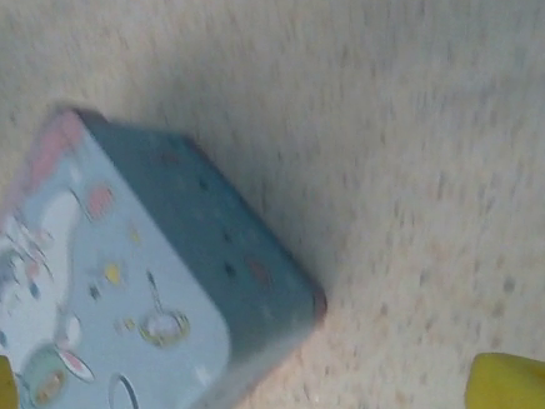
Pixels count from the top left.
> Distance, the point at (526, 49) to the point at (440, 355)? (Unit: m)
Approximately 0.115 metres.
> Distance, the point at (235, 125) to the point at (186, 146)? (Unit: m)
Approximately 0.026 metres.
> Distance, the point at (144, 15) to the point at (193, 154)? (Unit: m)
Approximately 0.097 metres.
